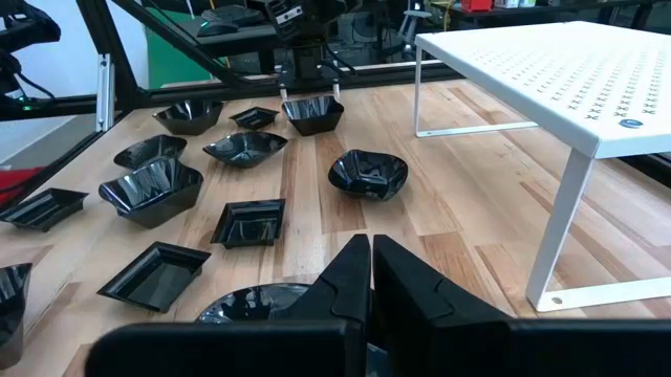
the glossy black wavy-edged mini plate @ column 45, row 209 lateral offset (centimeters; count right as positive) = -33.9
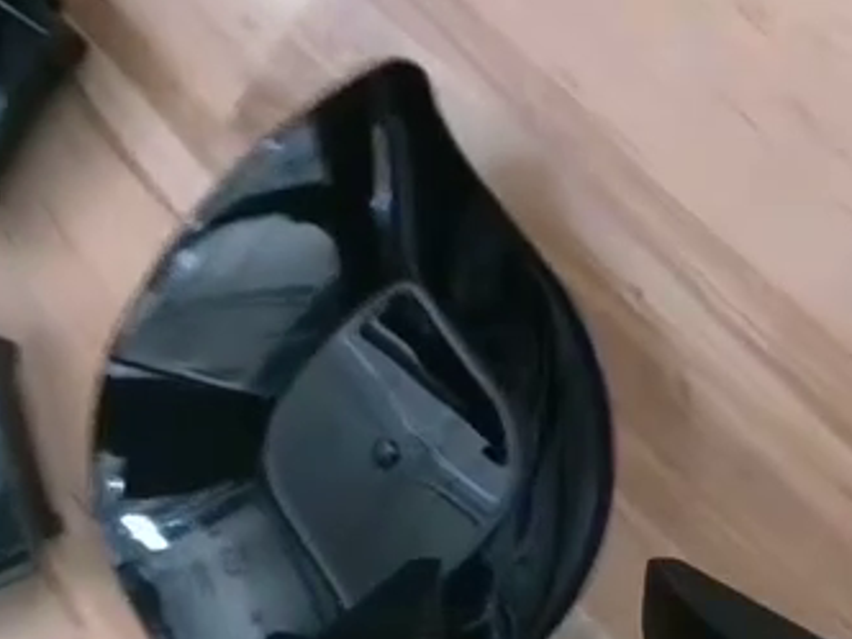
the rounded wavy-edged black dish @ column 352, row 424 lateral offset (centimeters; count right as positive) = -3.1
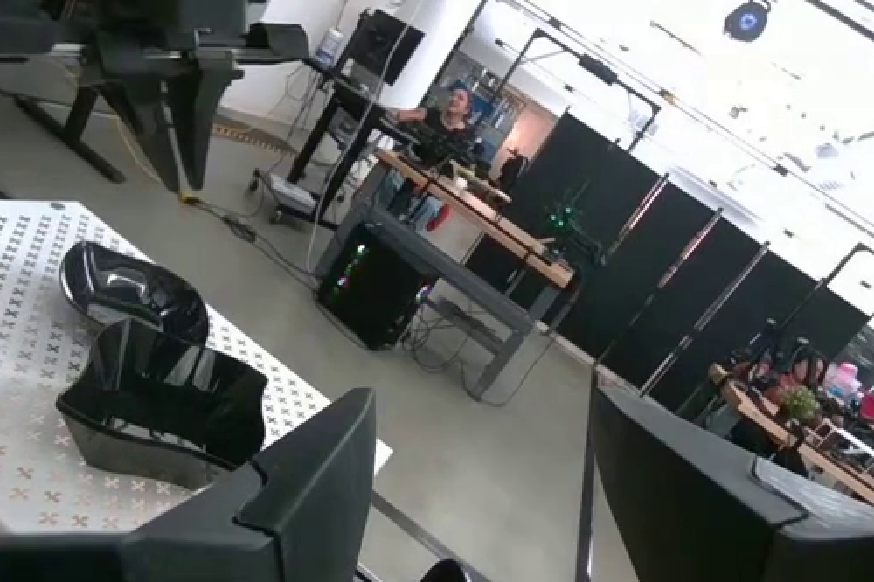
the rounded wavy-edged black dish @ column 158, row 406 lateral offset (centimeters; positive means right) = -15.9
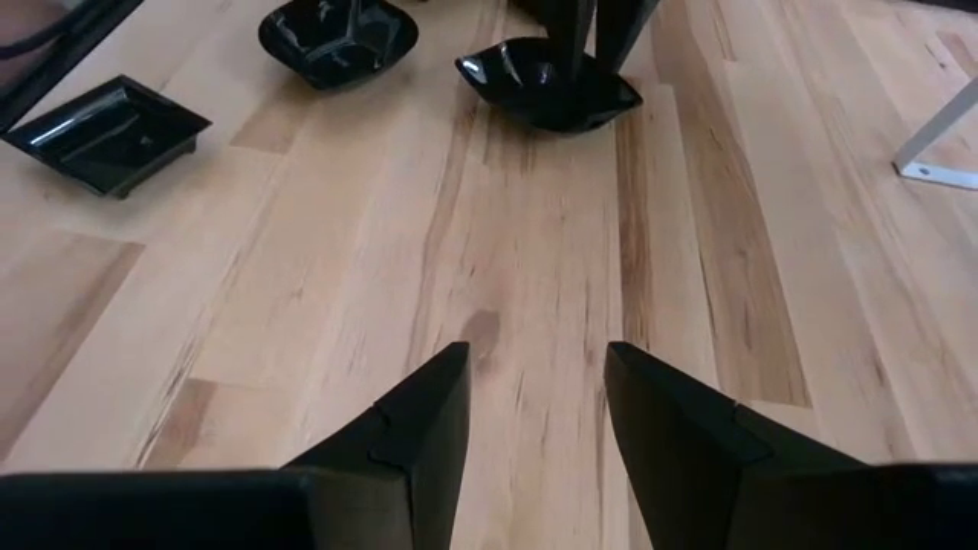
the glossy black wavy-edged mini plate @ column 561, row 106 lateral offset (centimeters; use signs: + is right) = 2.6
